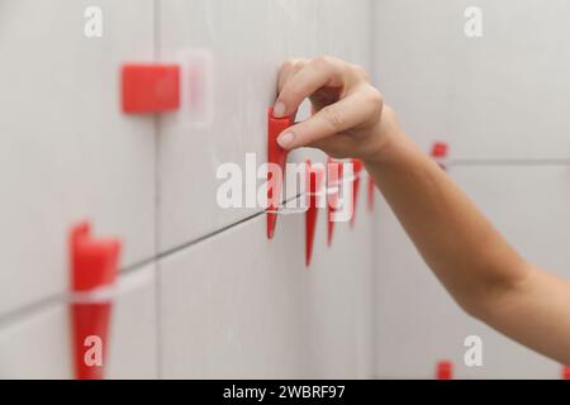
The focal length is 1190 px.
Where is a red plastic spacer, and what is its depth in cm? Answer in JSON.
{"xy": [86, 280], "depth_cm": 65.7}
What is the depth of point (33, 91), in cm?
63.0
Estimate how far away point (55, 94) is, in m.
0.644
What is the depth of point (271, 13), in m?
0.974
